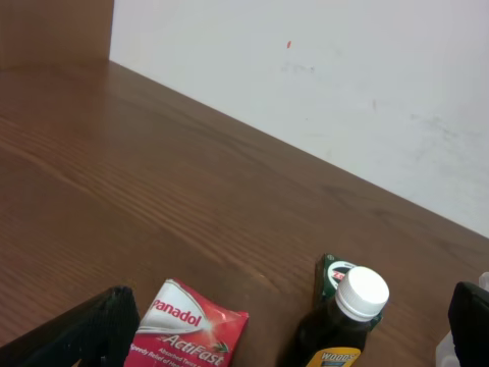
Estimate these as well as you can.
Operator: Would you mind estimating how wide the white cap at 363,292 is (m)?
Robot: around 0.029 m
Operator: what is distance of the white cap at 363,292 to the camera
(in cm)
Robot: around 20.4 cm
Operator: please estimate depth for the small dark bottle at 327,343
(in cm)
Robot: around 21.7 cm
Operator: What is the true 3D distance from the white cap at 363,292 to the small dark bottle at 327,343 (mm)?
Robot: around 45 mm
